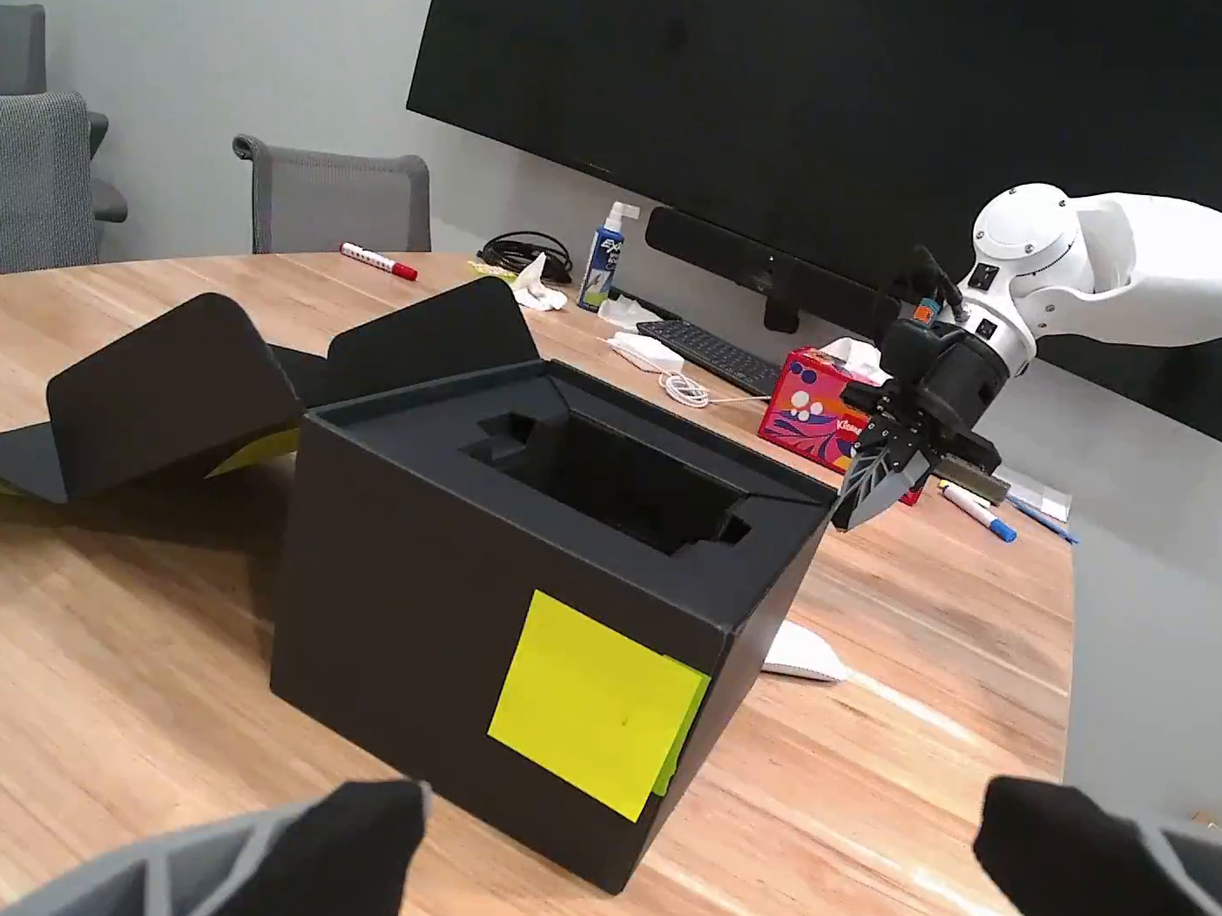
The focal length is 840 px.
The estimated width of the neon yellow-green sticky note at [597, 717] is 8 centimetres.
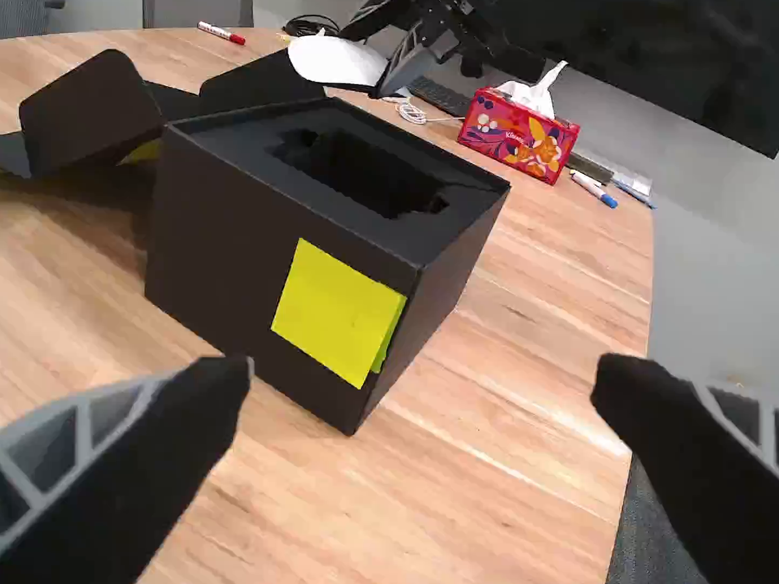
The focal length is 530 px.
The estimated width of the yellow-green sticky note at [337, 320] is 8 centimetres.
